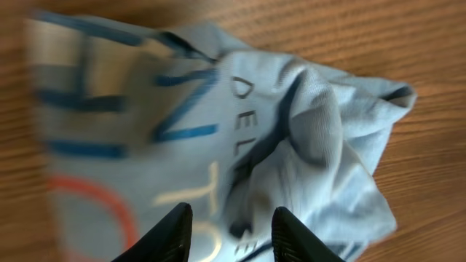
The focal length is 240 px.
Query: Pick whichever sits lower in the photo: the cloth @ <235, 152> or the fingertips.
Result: the fingertips
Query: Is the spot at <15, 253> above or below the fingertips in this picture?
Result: below
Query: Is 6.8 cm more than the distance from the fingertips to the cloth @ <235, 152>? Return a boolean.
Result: true
